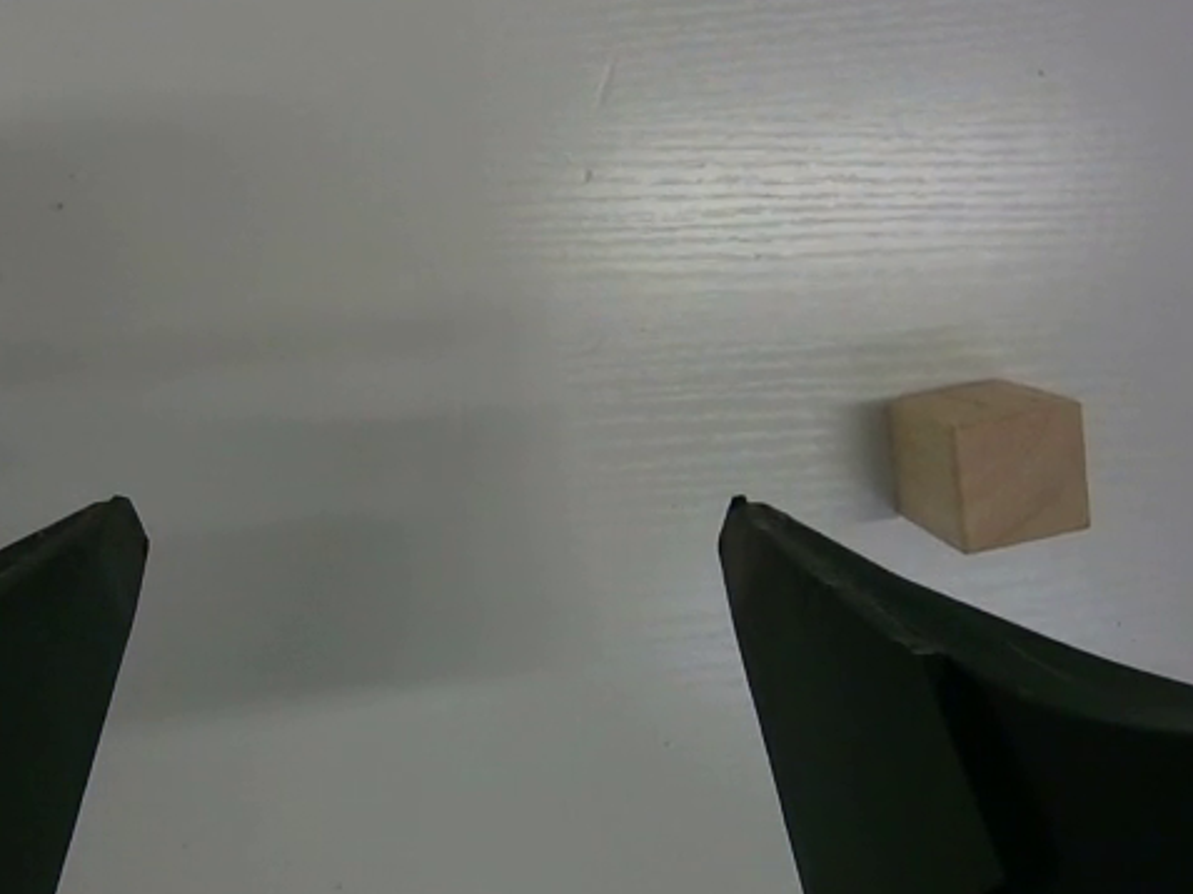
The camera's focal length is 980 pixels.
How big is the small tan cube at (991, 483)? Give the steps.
Actual span ~ 3.9 cm
Opposite edges: (983, 384), (997, 548)
Apparent span = sqrt((997 - 983)**2 + (548 - 384)**2) = 165 px
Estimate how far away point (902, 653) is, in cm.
9.0
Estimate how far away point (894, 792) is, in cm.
9.2
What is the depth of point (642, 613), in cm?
24.2
